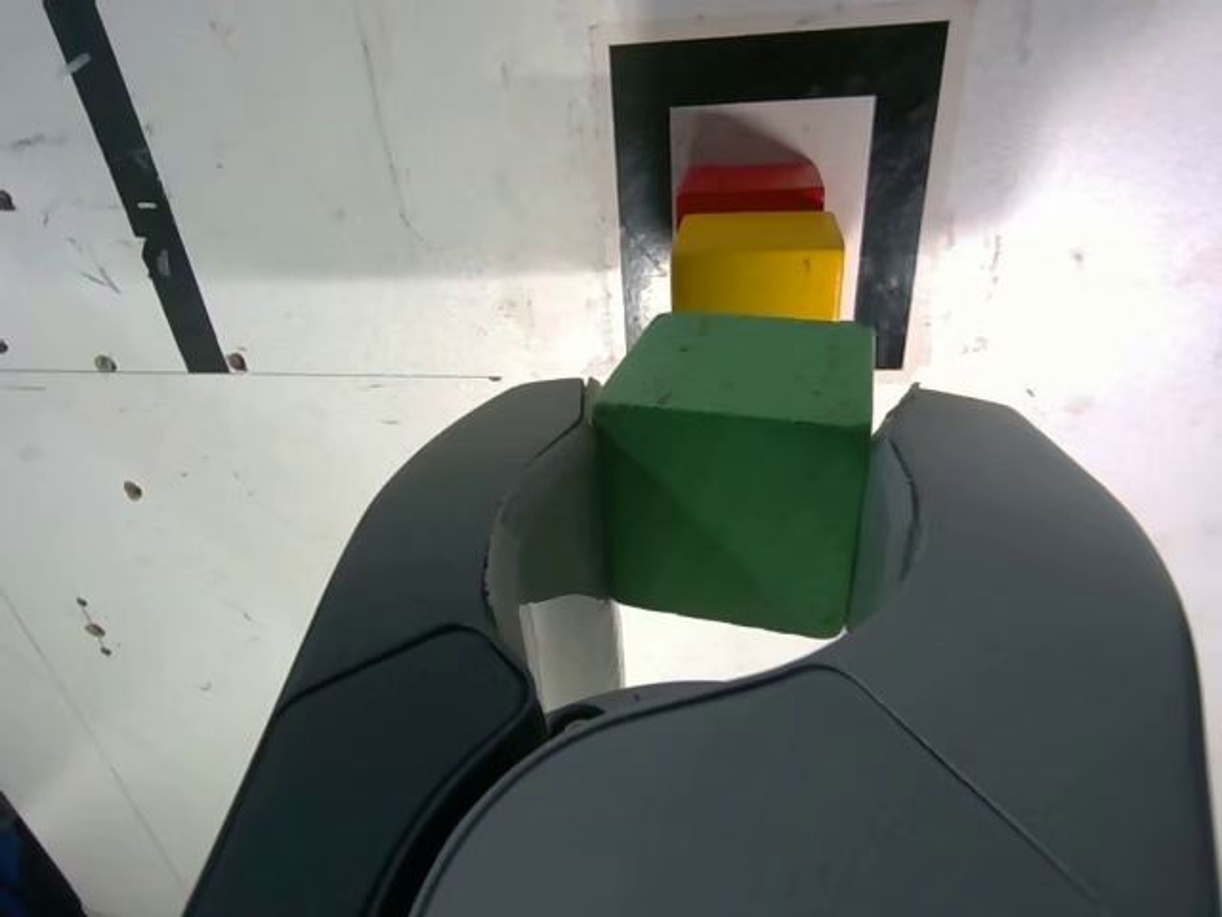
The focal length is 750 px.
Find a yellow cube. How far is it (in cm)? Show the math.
Position in the image: (774, 266)
Opposite edges: (673, 266), (842, 266)
Size in the image = 842 - 673 = 169 px
Physical size ≈ 3.9 cm
Distance from the camera = focal length × physical size / size in the image = 750 × 3.9 / 169 = 17.3 cm
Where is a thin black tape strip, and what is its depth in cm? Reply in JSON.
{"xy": [188, 319], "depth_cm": 30.3}
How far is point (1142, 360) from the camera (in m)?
0.246
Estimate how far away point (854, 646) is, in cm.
6.4
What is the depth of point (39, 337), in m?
0.321
